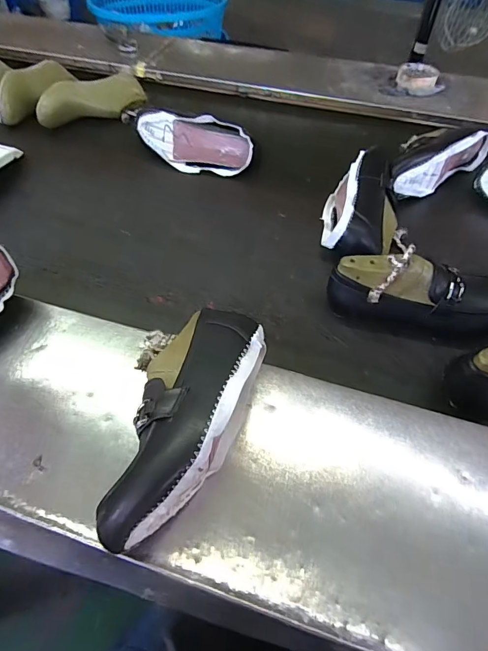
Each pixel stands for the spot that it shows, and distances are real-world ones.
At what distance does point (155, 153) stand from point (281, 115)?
311 mm

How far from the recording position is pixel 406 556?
345 mm

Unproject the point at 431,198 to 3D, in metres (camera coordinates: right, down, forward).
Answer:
(0.332, -0.225, 0.699)

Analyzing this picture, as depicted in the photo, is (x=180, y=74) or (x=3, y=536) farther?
(x=180, y=74)

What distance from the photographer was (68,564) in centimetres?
36.1

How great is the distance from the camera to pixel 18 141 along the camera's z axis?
30.43 inches

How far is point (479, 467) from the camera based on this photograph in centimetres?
38.7

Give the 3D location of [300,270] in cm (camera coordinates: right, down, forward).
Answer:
(8.4, -8.3, 59.1)

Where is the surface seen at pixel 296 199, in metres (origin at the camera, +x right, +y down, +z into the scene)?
(0.092, -0.220, 0.689)

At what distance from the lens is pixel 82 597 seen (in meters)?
0.834

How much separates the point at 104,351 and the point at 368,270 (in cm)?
33.5

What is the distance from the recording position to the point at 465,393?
449mm

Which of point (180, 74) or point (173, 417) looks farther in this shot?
point (180, 74)

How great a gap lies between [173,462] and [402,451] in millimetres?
232

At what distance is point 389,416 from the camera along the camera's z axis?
419 millimetres

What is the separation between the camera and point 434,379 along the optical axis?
468 millimetres

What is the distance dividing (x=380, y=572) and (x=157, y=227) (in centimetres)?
54.9

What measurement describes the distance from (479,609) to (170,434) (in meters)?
0.293

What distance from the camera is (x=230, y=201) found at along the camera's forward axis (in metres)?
0.682

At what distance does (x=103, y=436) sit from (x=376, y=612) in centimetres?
29.3

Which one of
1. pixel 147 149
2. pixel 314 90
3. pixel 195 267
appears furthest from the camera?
pixel 314 90

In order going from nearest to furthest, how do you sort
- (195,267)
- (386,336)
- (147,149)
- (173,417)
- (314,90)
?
(173,417)
(386,336)
(195,267)
(147,149)
(314,90)

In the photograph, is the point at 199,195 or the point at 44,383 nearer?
the point at 44,383
